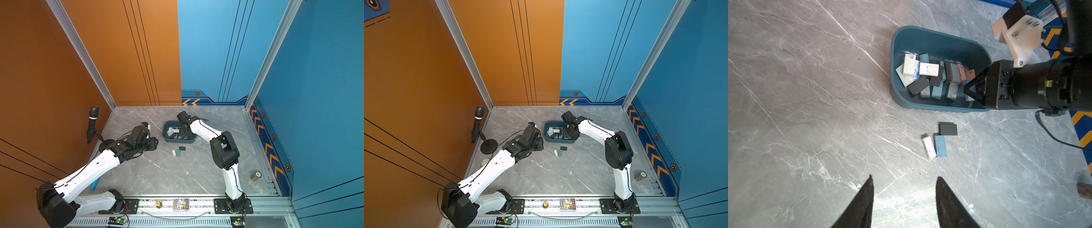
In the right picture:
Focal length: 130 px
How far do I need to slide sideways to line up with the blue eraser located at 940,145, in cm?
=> right 7.7
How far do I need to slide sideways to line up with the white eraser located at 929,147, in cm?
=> right 5.0
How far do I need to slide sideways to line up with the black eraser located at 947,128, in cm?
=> right 9.9
